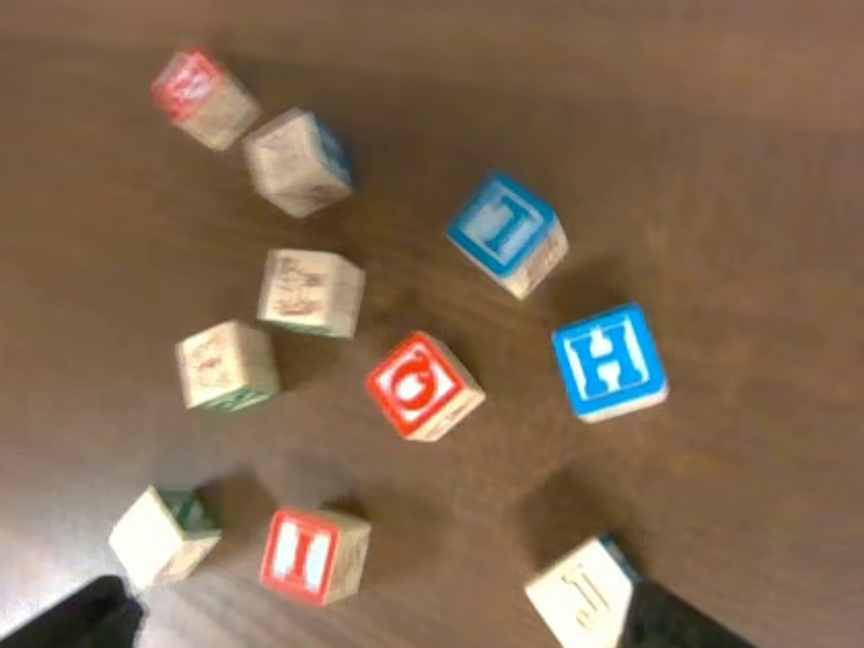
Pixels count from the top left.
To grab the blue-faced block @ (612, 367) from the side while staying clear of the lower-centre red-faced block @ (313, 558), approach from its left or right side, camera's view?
Right

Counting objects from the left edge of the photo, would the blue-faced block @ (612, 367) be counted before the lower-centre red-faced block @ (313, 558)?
No

